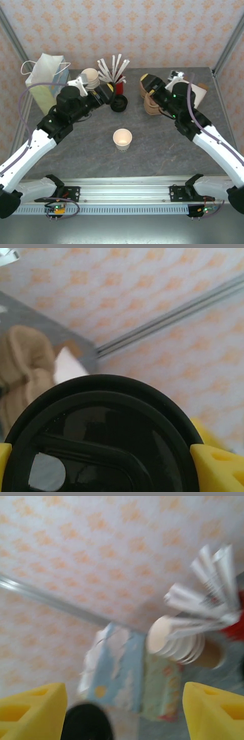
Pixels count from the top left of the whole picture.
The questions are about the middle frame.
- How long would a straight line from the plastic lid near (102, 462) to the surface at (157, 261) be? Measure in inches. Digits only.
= 25.0
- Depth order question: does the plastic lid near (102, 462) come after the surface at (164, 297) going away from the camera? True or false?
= False.
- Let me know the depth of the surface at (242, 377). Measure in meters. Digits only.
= 0.720
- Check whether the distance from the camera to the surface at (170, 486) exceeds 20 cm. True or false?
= False.
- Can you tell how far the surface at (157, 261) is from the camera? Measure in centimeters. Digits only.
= 63.4
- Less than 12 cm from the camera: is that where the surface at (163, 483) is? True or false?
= True.
